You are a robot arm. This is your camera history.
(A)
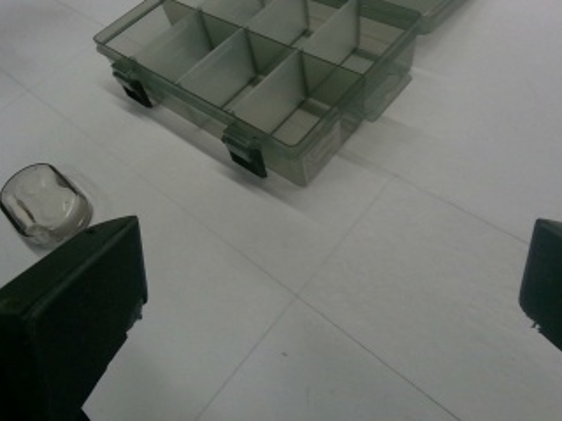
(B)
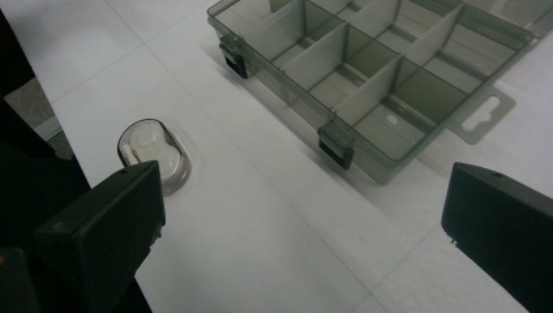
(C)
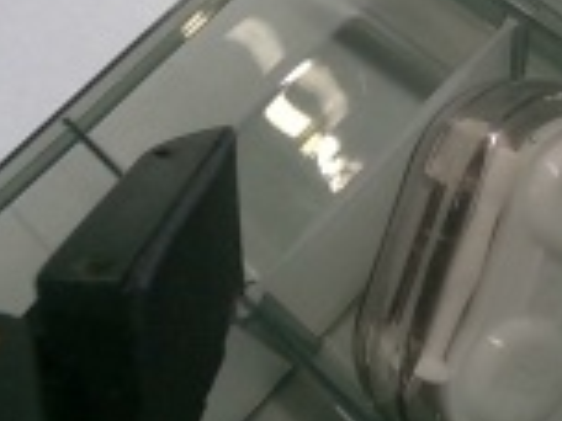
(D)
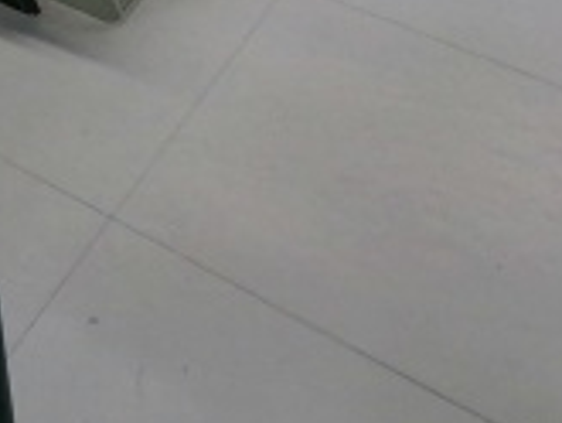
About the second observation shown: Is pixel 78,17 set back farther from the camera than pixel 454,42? yep
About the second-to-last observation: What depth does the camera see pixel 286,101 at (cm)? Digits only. 18.1
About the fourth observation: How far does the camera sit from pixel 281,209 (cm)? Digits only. 19.9
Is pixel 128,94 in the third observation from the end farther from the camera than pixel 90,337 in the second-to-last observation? yep
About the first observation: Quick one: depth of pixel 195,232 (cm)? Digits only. 23.1
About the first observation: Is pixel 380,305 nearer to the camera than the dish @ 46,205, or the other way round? pixel 380,305
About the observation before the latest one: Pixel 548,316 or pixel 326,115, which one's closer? pixel 548,316
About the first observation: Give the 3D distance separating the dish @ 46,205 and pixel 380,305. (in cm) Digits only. 20.6
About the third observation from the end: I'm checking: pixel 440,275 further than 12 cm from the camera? yep
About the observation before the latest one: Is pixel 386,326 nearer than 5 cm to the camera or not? nope
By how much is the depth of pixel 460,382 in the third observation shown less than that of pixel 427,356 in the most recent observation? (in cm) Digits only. 5.4
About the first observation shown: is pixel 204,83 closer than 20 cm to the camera nope
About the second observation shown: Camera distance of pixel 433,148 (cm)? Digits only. 19.5
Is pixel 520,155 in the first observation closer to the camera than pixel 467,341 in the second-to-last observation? nope
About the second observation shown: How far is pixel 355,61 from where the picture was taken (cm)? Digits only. 22.5
